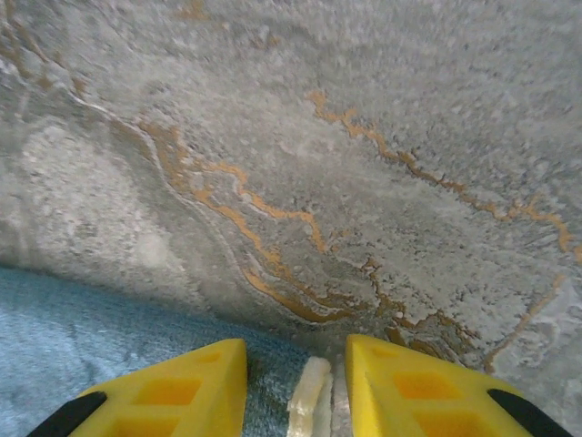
The distance from the camera to the spot at pixel (7,256) is 0.14 m.
When the towel near (91,319) and the spot at pixel (226,391) are compared by distance to the camera, the closer is the spot at pixel (226,391).
From the lens, the cream hem near (309,396) is about 0.09 m away.
In this image, the depth of the spot at pixel (151,86) is roughly 0.11 m.
Between the spot at pixel (56,51) and the spot at pixel (406,119), the one that lies farther from the camera is the spot at pixel (56,51).
The camera sees the spot at pixel (246,267) at a depth of 0.11 m.
The distance separating the towel near (91,319) and the spot at pixel (7,256) is roughly 0.05 m.
From the spot at pixel (56,51) to the cream hem near (309,396) it is 0.14 m.
